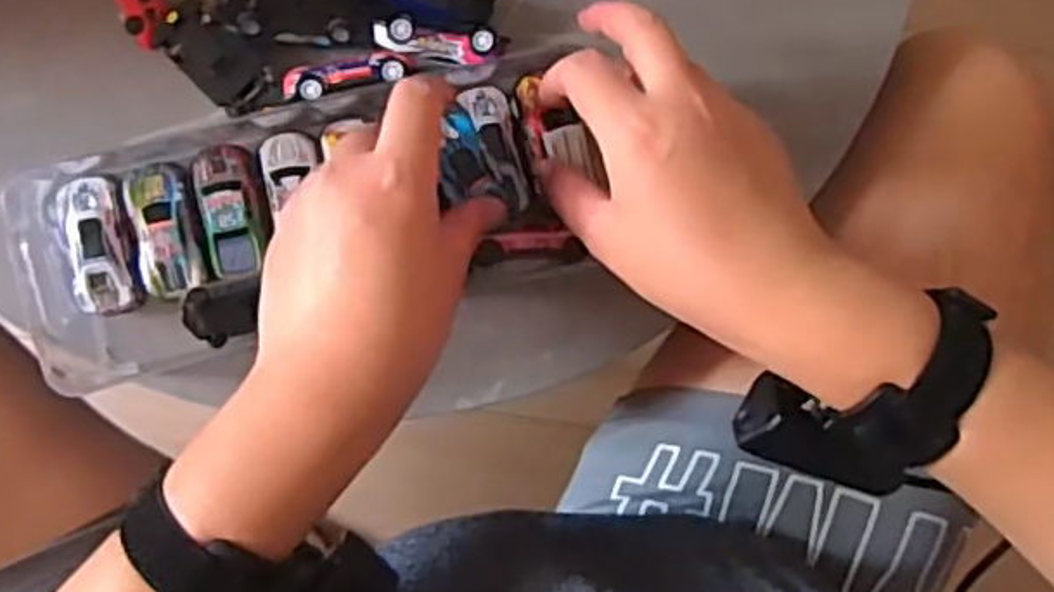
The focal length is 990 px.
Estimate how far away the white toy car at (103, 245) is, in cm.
46.0
